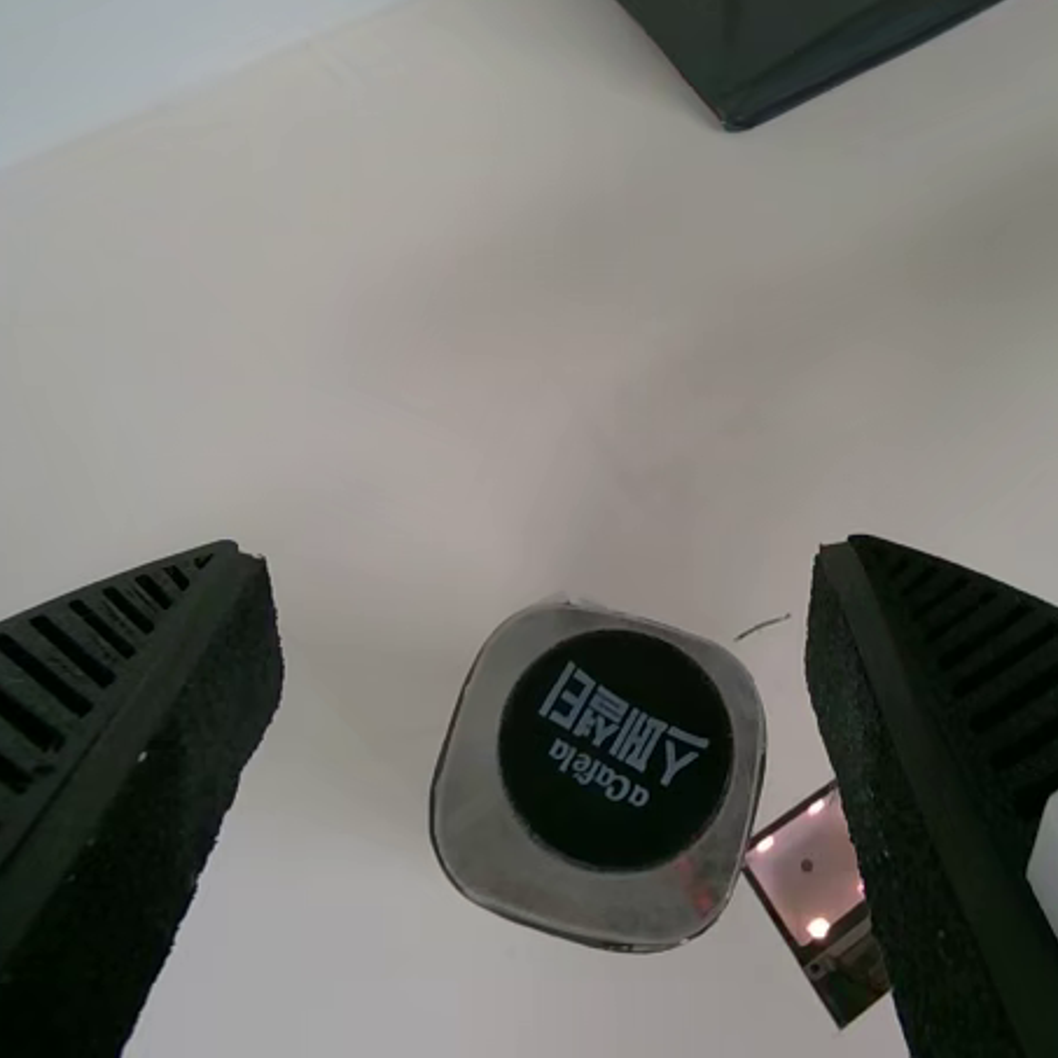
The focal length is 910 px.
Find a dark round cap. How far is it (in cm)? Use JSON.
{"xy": [617, 753], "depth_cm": 14.8}
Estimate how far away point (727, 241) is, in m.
0.380
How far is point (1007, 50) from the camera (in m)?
0.426
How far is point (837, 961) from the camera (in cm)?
28.7
